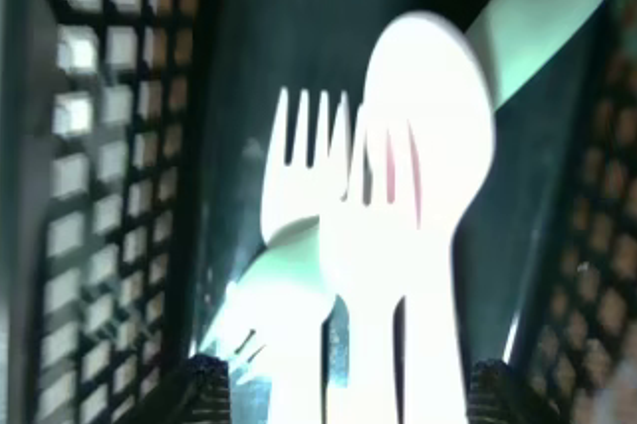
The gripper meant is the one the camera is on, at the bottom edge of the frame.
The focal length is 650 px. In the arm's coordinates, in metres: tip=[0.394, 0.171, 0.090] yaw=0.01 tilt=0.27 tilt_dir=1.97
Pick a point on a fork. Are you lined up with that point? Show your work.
Fork: at (362, 286)
Spot straight below the gripper: (375, 260)
Error right in the image ~ -0.003 m
Error up in the image ~ -0.007 m
Image right, in the arm's axes = (cos(yaw), sin(yaw)) = (cos(0.01), sin(0.01)) = (1.000, 0.010)
Image up, in the arm's axes = (-sin(yaw), cos(yaw)) = (-0.010, 1.000)
Move = error right * image right + error up * image up = -0.003 * (1.000, 0.010) + (-0.007) * (-0.010, 1.000) = (-0.003, -0.007) m
Goal = tip + move = (0.394, 0.171) + (-0.003, -0.007) = (0.391, 0.164) m
Distance to move = sqrt((-0.003)**2 + (-0.007)**2) = 0.008 m
Lined up (within 0.02 m)? 0.008 < 0.02, so yes
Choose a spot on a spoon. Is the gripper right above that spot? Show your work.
Spoon: at (423, 82)
Spot straight below the gripper: (375, 260)
Error right in the image ~ 0.011 m
Error up in the image ~ 0.045 m
Image right, in the arm's axes = (cos(yaw), sin(yaw)) = (cos(0.01), sin(0.01)) = (1.000, 0.010)
Image up, in the arm's axes = (-sin(yaw), cos(yaw)) = (-0.010, 1.000)
Move = error right * image right + error up * image up = 0.011 * (1.000, 0.010) + 0.045 * (-0.010, 1.000) = (0.011, 0.045) m
Goal = tip + move = (0.394, 0.171) + (0.011, 0.045) = (0.405, 0.216) m
Distance to move = sqrt(0.011**2 + 0.045**2) = 0.046 m
Lined up (within 0.02 m)? 0.046 >= 0.02, so no
